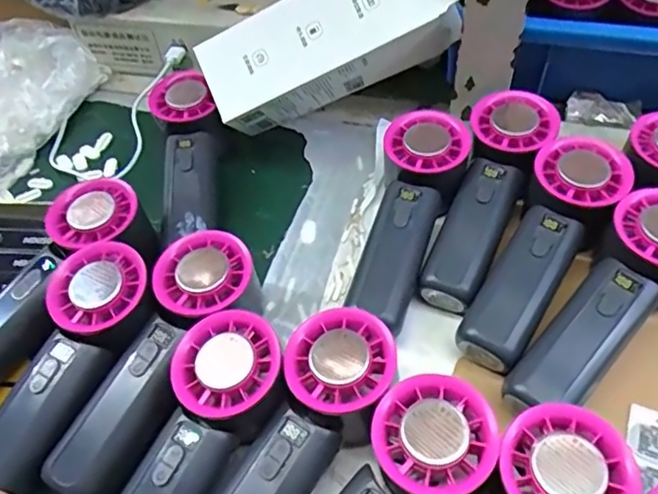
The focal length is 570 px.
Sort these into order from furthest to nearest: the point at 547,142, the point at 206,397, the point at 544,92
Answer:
the point at 544,92, the point at 547,142, the point at 206,397

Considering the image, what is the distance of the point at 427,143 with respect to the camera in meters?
0.380

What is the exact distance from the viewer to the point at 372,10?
0.392 metres

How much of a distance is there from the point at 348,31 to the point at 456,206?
143mm

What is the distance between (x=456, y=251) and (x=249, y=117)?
7.27 inches

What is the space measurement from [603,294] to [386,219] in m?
0.132

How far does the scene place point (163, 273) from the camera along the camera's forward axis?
33.0cm

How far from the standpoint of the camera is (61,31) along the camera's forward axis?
51.3cm

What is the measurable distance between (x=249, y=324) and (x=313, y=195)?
0.151m

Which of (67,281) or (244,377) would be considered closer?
(244,377)

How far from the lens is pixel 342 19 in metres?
0.392

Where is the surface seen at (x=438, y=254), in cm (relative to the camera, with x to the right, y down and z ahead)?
(6.7, 0.4, 35.2)

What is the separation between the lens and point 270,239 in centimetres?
39.9

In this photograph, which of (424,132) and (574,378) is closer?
(574,378)

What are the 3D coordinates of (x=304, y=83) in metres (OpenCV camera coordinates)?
(-0.017, -0.115, 0.401)

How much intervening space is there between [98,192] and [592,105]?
15.34 inches

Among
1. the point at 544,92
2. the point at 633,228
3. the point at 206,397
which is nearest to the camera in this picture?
the point at 206,397

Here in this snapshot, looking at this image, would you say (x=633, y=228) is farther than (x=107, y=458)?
Yes

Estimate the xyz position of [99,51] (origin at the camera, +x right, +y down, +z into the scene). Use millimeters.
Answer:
(-212, -180, 525)

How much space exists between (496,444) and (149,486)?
0.537ft

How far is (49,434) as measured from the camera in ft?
0.979

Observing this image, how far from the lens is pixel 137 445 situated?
0.291m

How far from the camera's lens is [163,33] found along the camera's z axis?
48.8cm
